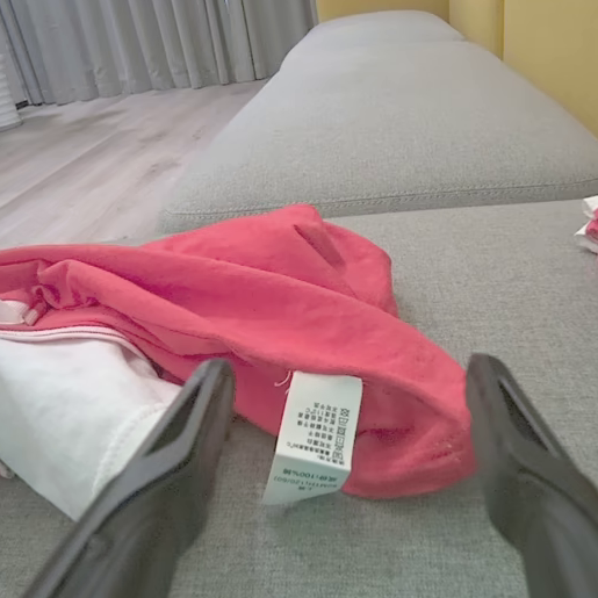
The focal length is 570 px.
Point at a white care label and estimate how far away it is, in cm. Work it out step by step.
Location: (322, 409)
Endpoints: (303, 498), (332, 375)
Apparent span = sqrt((332 - 303)^2 + (498 - 375)^2) = 126 px
Actual span ≈ 4.4 cm
Distance from the camera = focal length * actual span / apparent span = 570 * 4.4 / 126 = 19.9 cm
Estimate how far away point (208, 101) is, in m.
3.03
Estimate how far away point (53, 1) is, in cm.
336.3
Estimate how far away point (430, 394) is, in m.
0.19
